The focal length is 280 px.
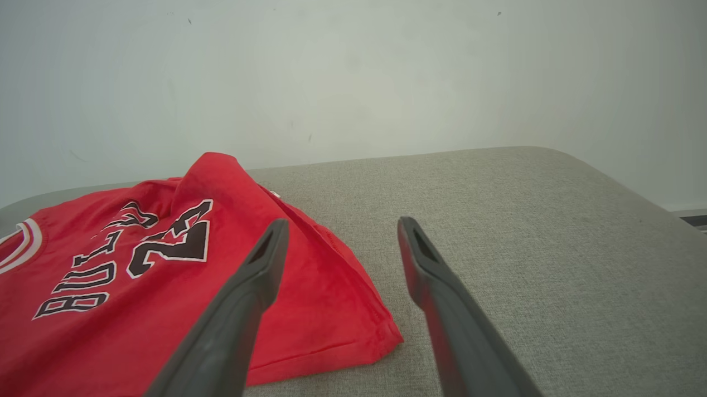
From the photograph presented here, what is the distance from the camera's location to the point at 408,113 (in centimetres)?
54.2

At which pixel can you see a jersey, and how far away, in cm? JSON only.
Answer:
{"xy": [163, 276], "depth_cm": 21.2}

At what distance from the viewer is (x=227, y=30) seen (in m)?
0.471

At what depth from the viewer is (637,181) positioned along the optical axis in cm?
60.1

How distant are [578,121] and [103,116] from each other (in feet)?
3.212

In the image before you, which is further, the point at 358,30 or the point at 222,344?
the point at 358,30

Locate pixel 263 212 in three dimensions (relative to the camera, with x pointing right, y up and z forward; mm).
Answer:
(-75, -12, 227)

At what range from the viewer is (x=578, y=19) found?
44.8cm

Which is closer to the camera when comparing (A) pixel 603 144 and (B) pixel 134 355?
(B) pixel 134 355

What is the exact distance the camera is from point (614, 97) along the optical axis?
0.512 metres

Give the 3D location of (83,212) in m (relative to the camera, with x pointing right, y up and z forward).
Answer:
(-0.310, -0.016, 0.299)

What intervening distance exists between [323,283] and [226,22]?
1.637 ft

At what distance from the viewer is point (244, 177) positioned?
0.250 meters

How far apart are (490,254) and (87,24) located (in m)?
0.742

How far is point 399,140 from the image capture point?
569 millimetres

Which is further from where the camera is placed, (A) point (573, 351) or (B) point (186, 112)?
(B) point (186, 112)

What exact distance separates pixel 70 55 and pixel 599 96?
1028 mm

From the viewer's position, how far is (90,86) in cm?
51.4
